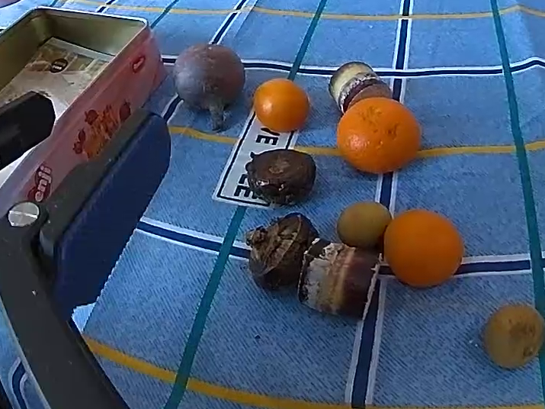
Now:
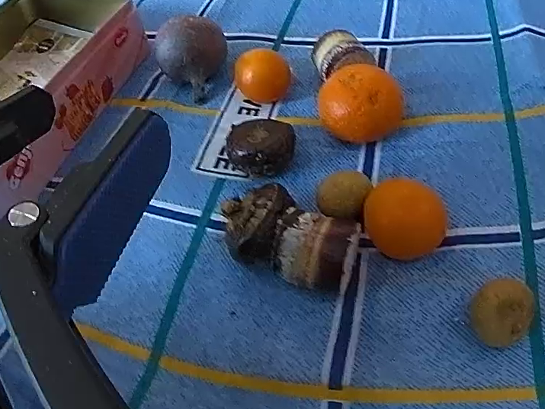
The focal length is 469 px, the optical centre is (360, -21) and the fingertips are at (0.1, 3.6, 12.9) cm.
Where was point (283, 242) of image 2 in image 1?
[310, 272]
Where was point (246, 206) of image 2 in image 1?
[272, 237]
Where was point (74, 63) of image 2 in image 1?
[93, 89]
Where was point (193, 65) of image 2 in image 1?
[212, 93]
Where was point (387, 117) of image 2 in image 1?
[404, 149]
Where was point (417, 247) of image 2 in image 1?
[433, 274]
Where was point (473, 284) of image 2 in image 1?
[487, 309]
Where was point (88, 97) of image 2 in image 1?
[106, 121]
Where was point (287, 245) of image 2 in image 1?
[314, 274]
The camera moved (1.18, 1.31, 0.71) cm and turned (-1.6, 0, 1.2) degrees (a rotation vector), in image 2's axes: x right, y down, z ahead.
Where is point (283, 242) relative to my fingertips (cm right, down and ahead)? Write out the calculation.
Match in image 1: (310, 272)
Lens distortion: large, but it mostly cancels out here
With the camera's turn undone = (310, 272) rotated by (1.6, 0, -1.2) degrees = (317, 255)
Parallax in x = 317 - 283 = 34 px
Pixels from centre = 317 - 360 = -43 px
Depth = (focal length * move right - pixels from centre * move ahead) / parallax = (469 * 1.18 - (-43) * 0.71) / 34 = (553.42 - (-30.53)) / 34 = 583.95 / 34 = 17.2 cm
Right of the camera ~ -3.2 cm
Down from the camera ~ 11.0 cm
From the fingertips = (right, down, depth) - fingertips = (-3.2, 11.0, 17.2) - (0.1, 3.6, 12.9) = (-3.3, 7.4, 4.3) cm
Would the fingertips close on that exact spot? no
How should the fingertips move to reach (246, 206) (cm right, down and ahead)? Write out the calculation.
Match in image 1: (272, 237)
Lens distortion: large, but it mostly cancels out here
With the camera's turn undone = (272, 237) rotated by (1.6, 0, -1.2) degrees = (279, 222)
Parallax in x = 279 - 246 = 33 px
Pixels from centre = 279 - 360 = -81 px
Depth = (focal length * move right - pixels from centre * move ahead) / parallax = (469 * 1.18 - (-81) * 0.71) / 33 = (553.42 - (-57.51)) / 33 = 610.93 / 33 = 18.5 cm
Right of the camera ~ -5.0 cm
Down from the camera ~ 10.0 cm
From the fingertips = (right, down, depth) - fingertips = (-5.0, 10.0, 18.5) - (0.1, 3.6, 12.9) = (-5.1, 6.4, 5.6) cm
Would the fingertips close on that exact spot? no
